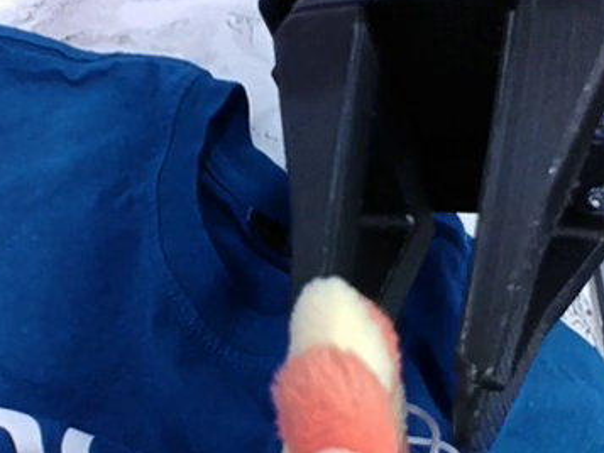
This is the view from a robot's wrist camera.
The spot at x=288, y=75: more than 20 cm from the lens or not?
no

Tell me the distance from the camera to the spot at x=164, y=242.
around 19.6 cm

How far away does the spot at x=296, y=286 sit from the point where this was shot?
around 9.2 cm

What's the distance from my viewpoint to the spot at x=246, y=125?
around 24.0 cm

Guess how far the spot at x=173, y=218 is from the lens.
around 20.1 cm

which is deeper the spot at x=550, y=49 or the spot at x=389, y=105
the spot at x=389, y=105

